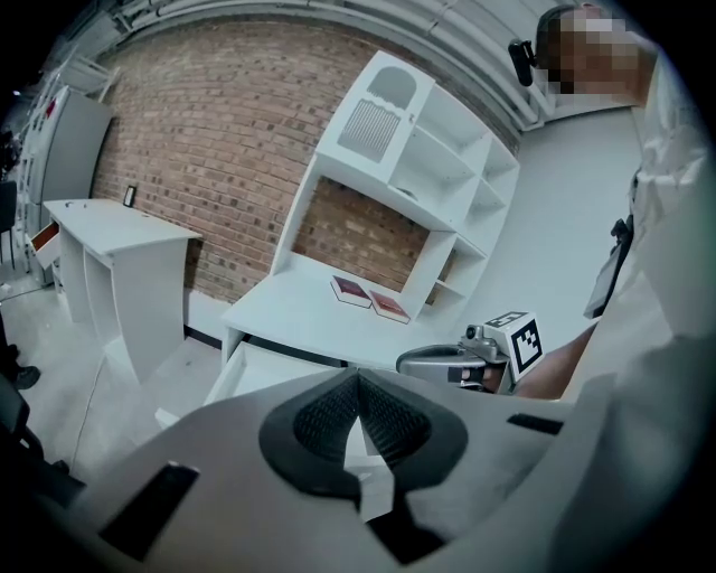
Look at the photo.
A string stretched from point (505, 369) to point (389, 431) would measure 176 millimetres.
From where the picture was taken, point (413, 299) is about 892 millimetres away.
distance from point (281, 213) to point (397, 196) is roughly 611 millimetres
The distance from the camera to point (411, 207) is 719 millimetres.
